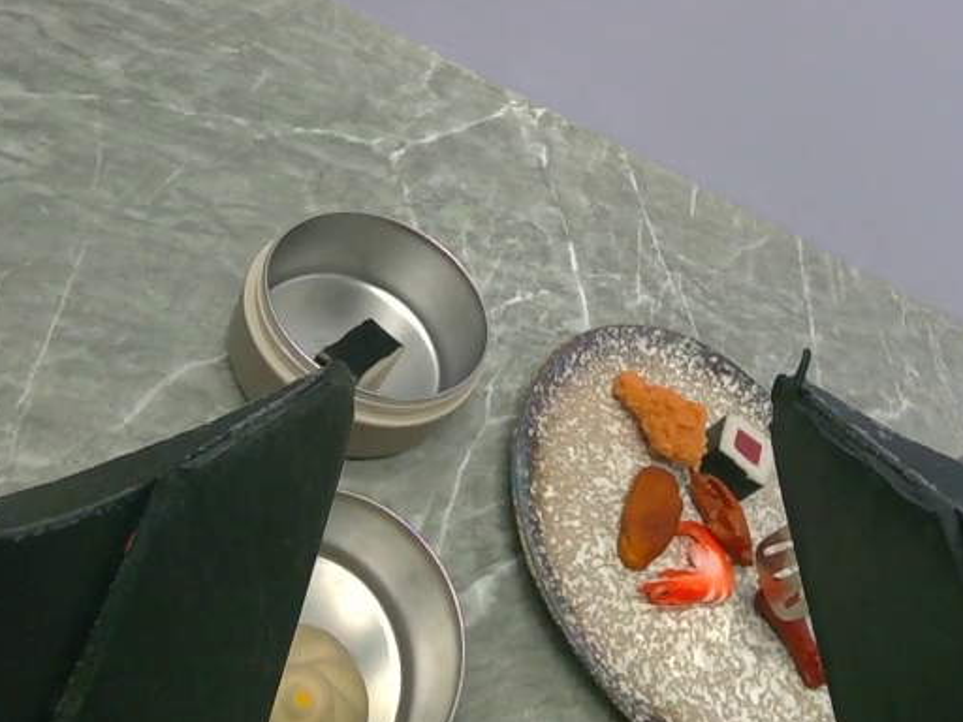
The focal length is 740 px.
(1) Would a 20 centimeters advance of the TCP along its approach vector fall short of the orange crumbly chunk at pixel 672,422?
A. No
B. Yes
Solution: A.
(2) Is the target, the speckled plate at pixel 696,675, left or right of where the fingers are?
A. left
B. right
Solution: B.
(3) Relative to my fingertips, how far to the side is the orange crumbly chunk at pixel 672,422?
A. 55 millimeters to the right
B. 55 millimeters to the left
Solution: A.
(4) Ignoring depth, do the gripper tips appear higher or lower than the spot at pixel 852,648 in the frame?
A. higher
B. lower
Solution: A.
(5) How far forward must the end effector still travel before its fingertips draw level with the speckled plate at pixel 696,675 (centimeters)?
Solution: 0.8 centimeters
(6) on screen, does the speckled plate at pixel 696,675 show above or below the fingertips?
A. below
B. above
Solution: A.
